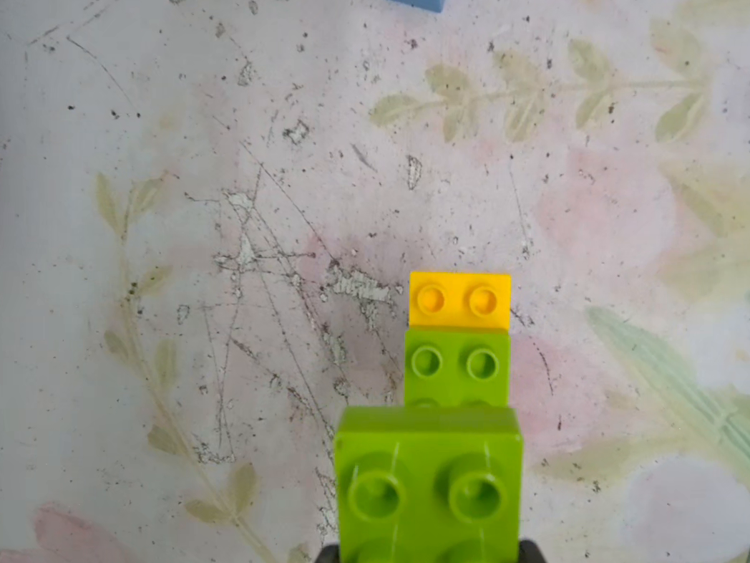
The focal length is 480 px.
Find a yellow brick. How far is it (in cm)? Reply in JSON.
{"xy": [464, 300], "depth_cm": 14.8}
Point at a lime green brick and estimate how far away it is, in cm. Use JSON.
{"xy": [454, 359], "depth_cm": 13.6}
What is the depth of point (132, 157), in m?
0.258
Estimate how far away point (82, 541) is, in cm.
29.0
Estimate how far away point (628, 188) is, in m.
0.232
